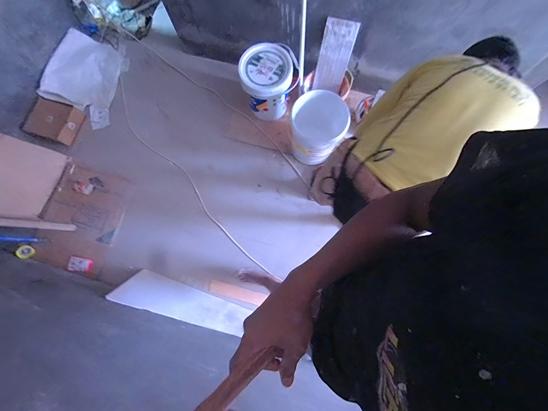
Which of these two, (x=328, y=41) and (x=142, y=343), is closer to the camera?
(x=142, y=343)

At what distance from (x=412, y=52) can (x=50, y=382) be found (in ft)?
6.16

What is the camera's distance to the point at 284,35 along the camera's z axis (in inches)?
53.48

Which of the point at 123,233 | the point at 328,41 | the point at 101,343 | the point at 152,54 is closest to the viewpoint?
the point at 101,343

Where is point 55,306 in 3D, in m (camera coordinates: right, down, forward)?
(-0.863, 0.400, 0.928)

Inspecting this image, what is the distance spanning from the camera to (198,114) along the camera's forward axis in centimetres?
167.4

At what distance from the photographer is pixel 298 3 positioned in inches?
45.78

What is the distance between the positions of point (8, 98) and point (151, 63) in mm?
881

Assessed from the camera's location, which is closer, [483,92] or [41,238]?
[483,92]

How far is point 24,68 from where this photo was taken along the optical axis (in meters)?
1.50

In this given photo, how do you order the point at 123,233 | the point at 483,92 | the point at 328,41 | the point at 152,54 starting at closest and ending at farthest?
the point at 483,92
the point at 328,41
the point at 123,233
the point at 152,54

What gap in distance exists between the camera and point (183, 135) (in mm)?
1656

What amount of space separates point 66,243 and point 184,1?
162.2 centimetres

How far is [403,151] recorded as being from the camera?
1.822ft

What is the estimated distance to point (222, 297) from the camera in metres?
1.36

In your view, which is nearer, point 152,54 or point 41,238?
point 41,238

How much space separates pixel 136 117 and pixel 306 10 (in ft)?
4.34

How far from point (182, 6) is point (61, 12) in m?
0.90

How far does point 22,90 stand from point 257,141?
1.50 meters

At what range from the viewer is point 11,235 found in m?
1.26

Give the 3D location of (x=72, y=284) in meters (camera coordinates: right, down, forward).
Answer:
(-1.081, 0.424, 1.257)

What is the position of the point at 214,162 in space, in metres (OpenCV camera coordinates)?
(-0.401, -0.289, 1.590)

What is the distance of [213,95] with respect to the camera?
1.67 meters
